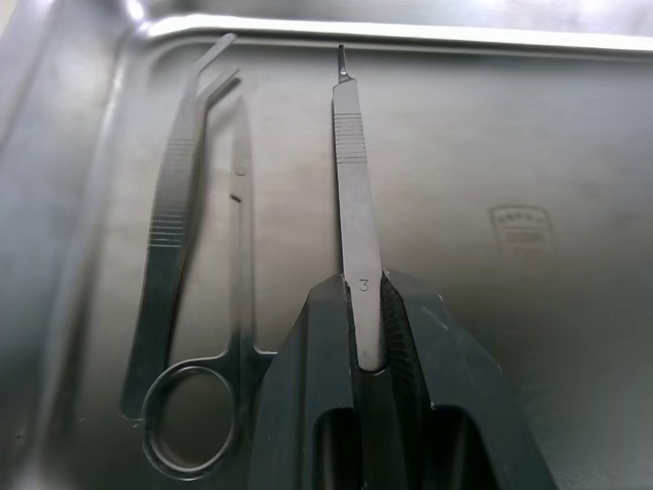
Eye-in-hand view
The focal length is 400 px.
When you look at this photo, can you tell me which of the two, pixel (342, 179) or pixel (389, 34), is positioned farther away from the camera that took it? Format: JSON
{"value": "pixel (389, 34)"}
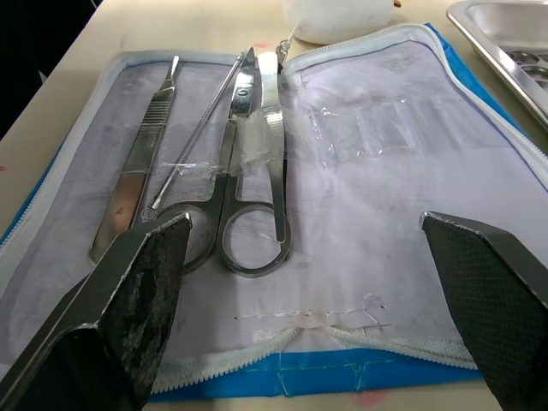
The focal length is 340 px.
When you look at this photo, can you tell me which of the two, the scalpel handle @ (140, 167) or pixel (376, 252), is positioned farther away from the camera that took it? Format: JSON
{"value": "scalpel handle @ (140, 167)"}
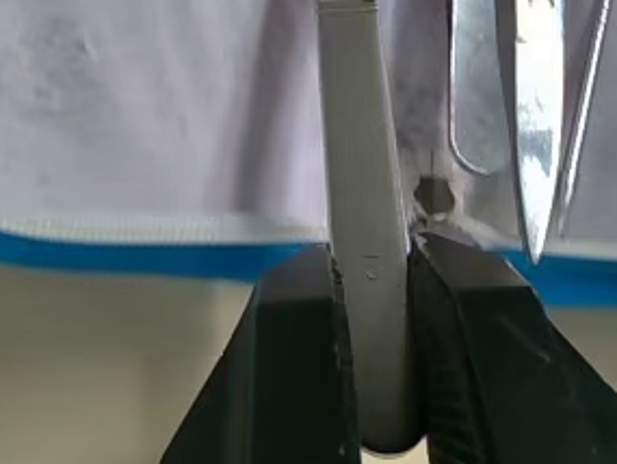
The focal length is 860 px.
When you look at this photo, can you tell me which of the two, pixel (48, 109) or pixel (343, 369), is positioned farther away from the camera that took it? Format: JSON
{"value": "pixel (48, 109)"}
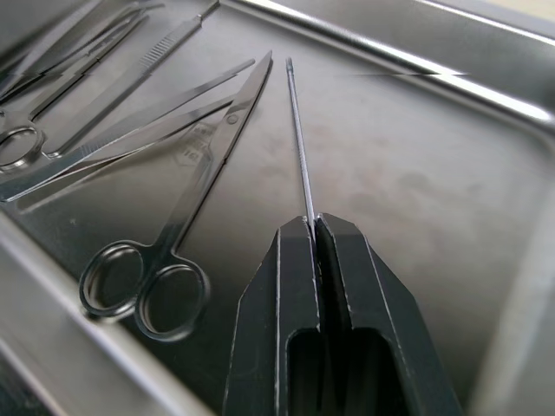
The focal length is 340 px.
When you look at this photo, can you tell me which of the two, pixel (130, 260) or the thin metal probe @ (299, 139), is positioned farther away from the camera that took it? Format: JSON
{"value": "thin metal probe @ (299, 139)"}
